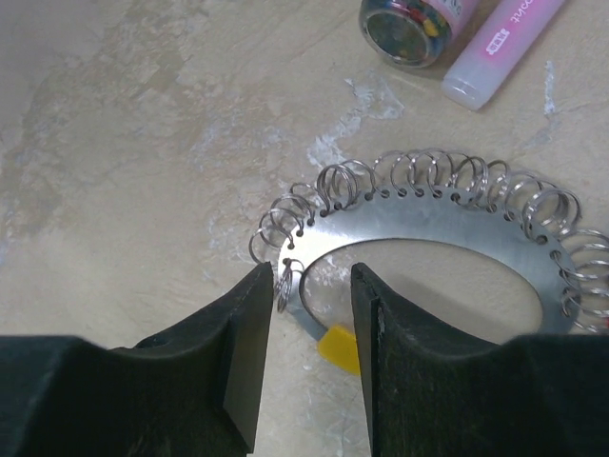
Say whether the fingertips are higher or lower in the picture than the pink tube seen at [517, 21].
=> lower
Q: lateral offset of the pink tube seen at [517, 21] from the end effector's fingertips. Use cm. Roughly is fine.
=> right 9 cm
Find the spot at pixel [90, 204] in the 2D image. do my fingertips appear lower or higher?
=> lower
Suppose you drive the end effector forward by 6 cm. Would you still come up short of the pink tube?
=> yep
